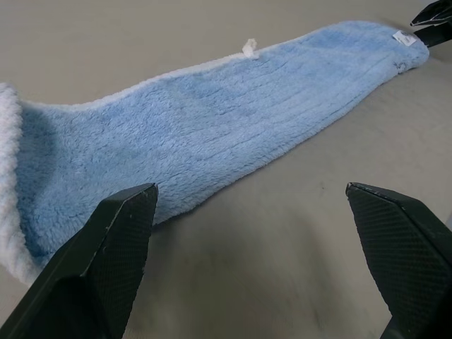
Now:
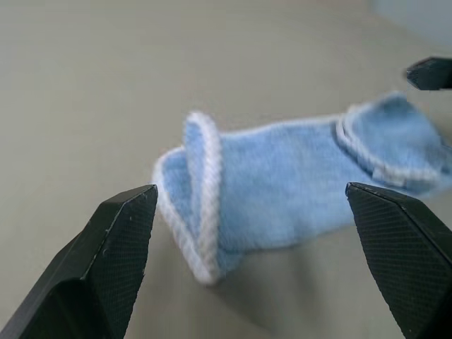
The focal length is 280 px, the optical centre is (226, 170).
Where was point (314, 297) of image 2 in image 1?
[227, 265]
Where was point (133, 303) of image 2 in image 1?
on the gripper
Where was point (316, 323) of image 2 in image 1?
[231, 294]
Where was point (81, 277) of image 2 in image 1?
on the gripper
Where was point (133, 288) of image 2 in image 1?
on the gripper
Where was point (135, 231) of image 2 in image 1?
on the gripper
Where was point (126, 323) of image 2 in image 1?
on the gripper
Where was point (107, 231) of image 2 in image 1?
on the gripper
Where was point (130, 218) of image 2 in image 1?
on the gripper
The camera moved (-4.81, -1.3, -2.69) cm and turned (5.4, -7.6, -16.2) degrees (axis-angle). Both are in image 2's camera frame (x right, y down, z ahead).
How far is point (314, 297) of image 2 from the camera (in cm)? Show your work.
Same point in image 1: (227, 265)
Lens distortion: small
Corrected for the turn = (227, 265) rotated by (-5.4, 7.6, 16.2) degrees = (233, 297)
Shift in x = 233 - 314 = -81 px
Pixels from centre = 233 - 226 = 7 px
Depth = (focal length * move right - pixels from centre * move ahead) / shift = (280 * (-4.81) - 7 * (-2.69)) / (-81) = (-1346.8 - (-18.83)) / (-81) = -1327.97 / (-81) = 16.4 cm
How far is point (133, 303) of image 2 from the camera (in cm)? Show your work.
Same point in image 1: it moves with the camera, so can't triangulate
Depth ≈ 7.7 cm
